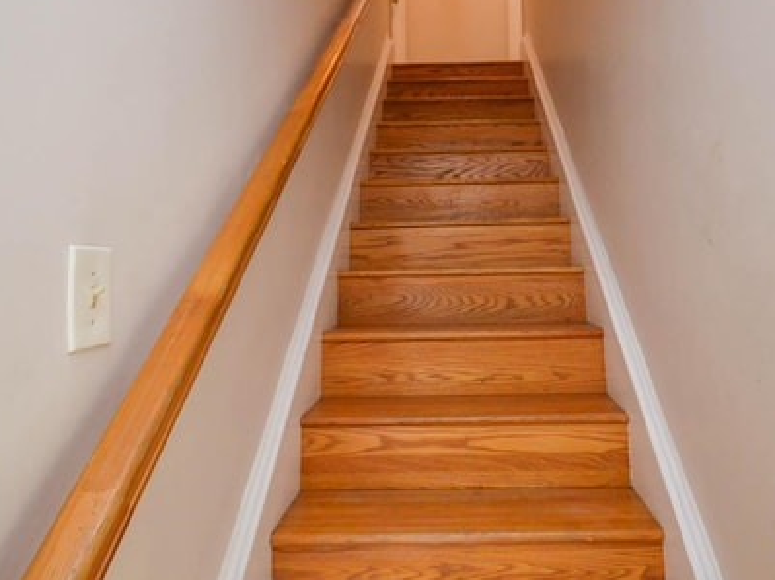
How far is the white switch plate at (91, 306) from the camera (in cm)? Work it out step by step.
Endpoints: (89, 245), (88, 350)
Physical size ≈ 10.9 cm
Size in the image = √((89 − 88)² + (350 − 245)²) = 105 px
Focal length ≈ 620 px
Distance = focal length × physical size ÷ size in the image = 620 × 10.9 ÷ 105 = 64.4 cm
